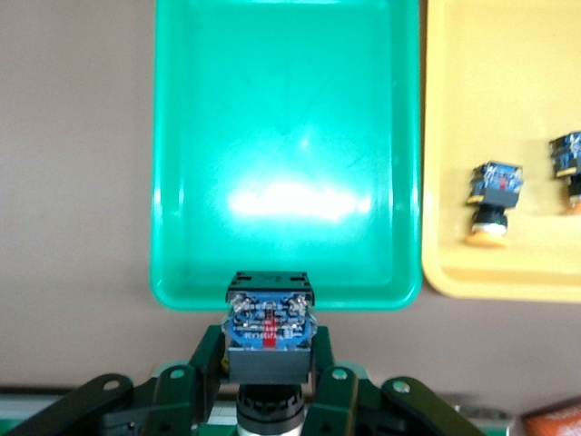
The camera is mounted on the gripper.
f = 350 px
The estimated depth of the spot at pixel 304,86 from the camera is 14.0 inches.
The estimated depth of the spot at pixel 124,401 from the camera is 4.2 inches.
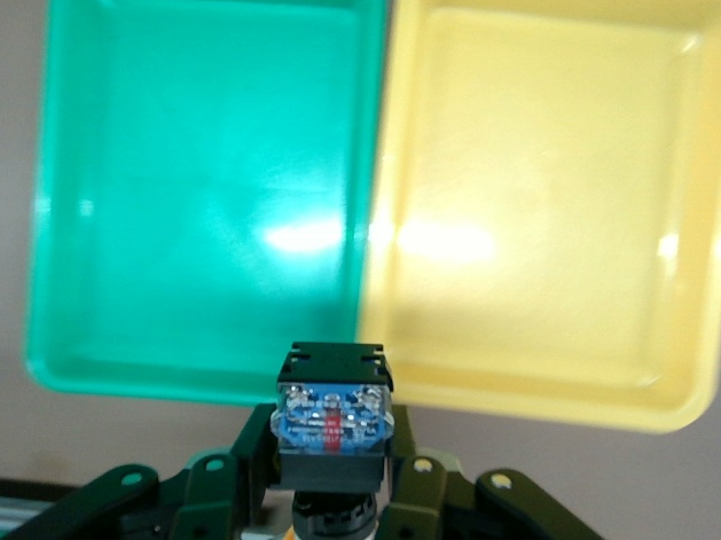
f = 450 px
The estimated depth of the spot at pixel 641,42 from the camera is 13.7 inches.
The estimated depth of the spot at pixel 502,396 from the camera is 13.0 inches.
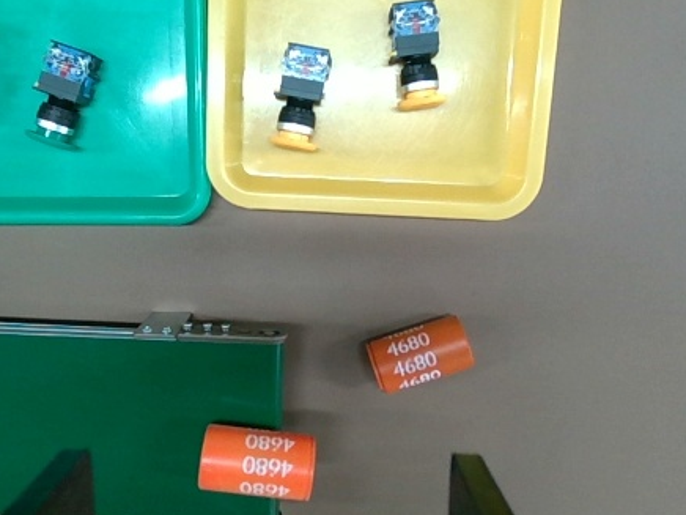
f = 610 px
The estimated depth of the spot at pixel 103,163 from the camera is 19.5 inches.
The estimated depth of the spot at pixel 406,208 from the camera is 19.2 inches.
